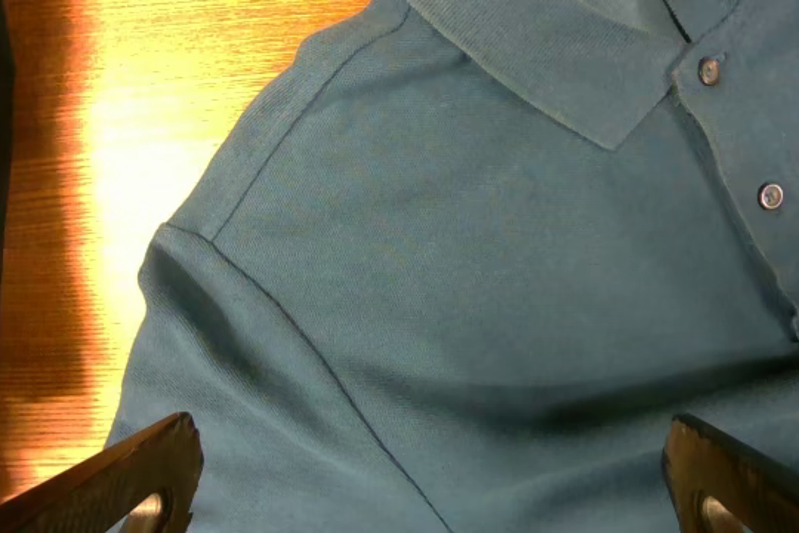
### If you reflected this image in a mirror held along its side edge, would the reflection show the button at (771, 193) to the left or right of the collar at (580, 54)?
left

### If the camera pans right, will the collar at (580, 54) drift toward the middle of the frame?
yes

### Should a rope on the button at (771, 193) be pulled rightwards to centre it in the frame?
no

